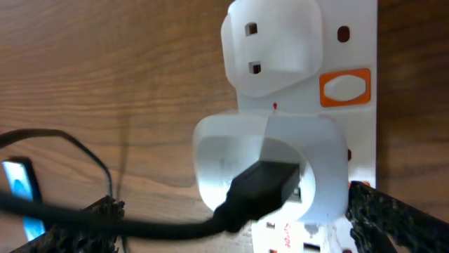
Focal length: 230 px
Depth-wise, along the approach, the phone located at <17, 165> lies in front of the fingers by 19 cm.
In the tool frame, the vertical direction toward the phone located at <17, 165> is down.
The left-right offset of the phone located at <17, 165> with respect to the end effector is 29 cm left.
